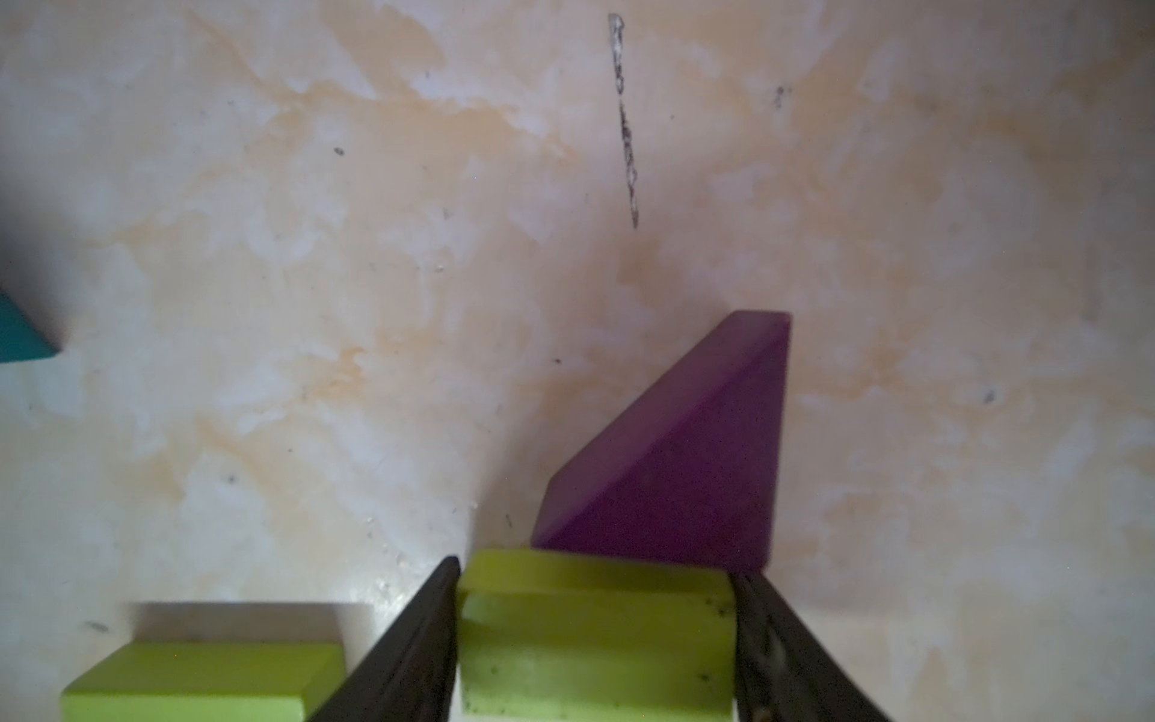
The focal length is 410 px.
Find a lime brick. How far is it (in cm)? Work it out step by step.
Position in the image: (594, 643)
Edges: (458, 635), (736, 635)
Size in pixels = 736 - 458 = 278 px
Real size ~ 5.9 cm
Distance = focal length * real size / size in pixels = 410 * 5.9 / 278 = 8.7 cm
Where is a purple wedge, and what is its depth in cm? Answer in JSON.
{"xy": [682, 463], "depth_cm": 6.9}
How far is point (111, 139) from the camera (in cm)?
9.6
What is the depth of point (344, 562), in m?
0.10
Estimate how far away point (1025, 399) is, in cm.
9.4
